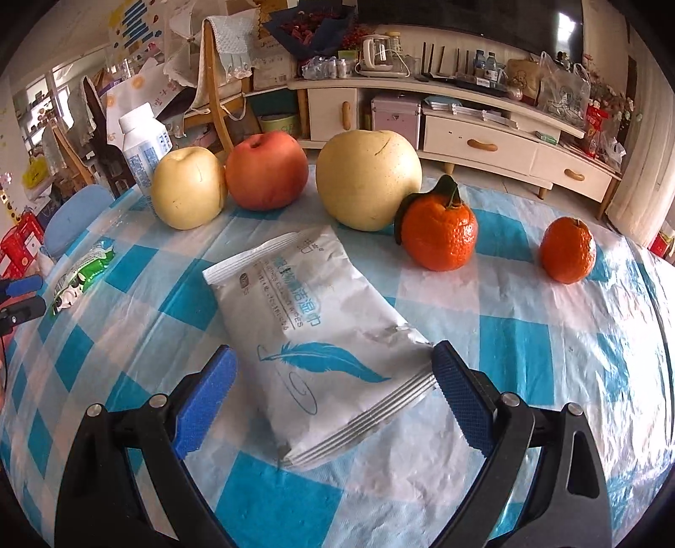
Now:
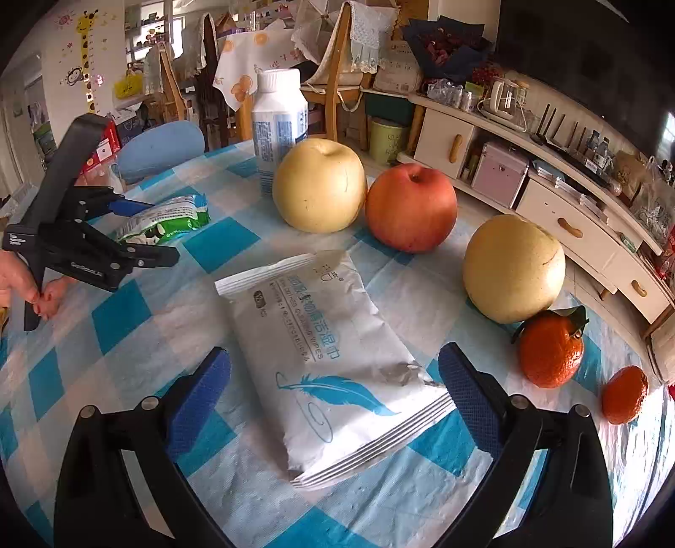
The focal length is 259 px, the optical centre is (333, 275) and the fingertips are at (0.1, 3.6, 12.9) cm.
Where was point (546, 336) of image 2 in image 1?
[419, 218]
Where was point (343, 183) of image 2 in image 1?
[197, 174]
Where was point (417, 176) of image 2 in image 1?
[257, 142]
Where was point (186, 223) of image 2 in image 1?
[98, 264]
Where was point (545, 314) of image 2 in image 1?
[410, 200]
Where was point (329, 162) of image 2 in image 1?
[183, 164]
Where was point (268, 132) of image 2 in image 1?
[139, 163]
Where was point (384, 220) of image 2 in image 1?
[241, 189]
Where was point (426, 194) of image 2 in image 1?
[265, 152]
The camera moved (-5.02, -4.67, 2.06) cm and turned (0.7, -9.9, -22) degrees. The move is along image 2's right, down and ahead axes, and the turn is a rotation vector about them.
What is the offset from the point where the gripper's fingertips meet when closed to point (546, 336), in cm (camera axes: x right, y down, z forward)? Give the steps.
Same point in image 1: (419, 218)
Lens distortion: too large to triangulate
Depth ≈ 12.2 cm
Right of the camera ≈ 13.8 cm
Down from the camera ≈ 4.0 cm
Offset = (right, down, depth) − fingertips = (13.8, 4.0, 12.2) − (0.1, 3.6, 12.9) = (13.7, 0.4, -0.7) cm
Between the fingers? no
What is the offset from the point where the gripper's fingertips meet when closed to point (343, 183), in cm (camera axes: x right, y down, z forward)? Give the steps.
Same point in image 1: (197, 174)
Lens distortion: too large to triangulate
Depth ≈ 18.1 cm
Right of the camera ≈ 0.7 cm
Down from the camera ≈ -6.7 cm
Offset = (right, down, depth) − fingertips = (0.7, -6.7, 18.1) − (0.1, 3.6, 12.9) = (0.6, -10.3, 5.2) cm
Between the fingers? no
